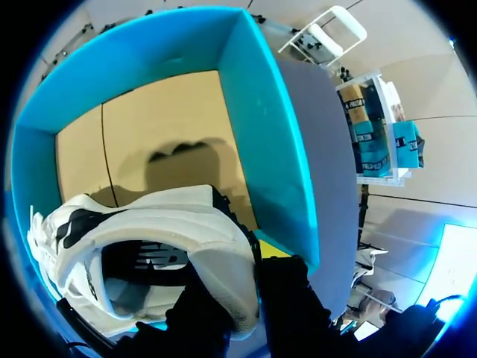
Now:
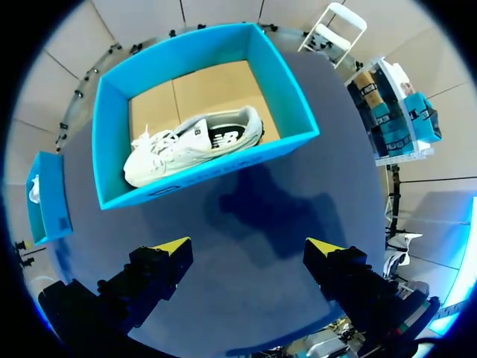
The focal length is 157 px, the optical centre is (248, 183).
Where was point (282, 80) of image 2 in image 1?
[279, 150]
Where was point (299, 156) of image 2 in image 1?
hidden
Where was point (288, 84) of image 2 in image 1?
[291, 171]
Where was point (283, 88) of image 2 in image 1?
[278, 166]
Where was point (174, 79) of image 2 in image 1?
[105, 101]
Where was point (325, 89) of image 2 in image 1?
[323, 125]
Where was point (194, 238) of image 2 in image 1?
hidden
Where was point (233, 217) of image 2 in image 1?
hidden
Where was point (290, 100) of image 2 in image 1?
[286, 195]
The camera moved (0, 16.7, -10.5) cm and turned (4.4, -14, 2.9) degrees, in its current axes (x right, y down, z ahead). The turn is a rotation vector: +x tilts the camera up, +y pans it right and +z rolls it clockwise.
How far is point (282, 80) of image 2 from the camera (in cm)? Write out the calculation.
In image 1: (279, 150)
Lens distortion: too large to triangulate
Depth by eye ≈ 23.8 cm
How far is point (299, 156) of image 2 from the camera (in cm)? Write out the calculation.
In image 1: hidden, so can't triangulate
Depth by eye ≈ 35.5 cm
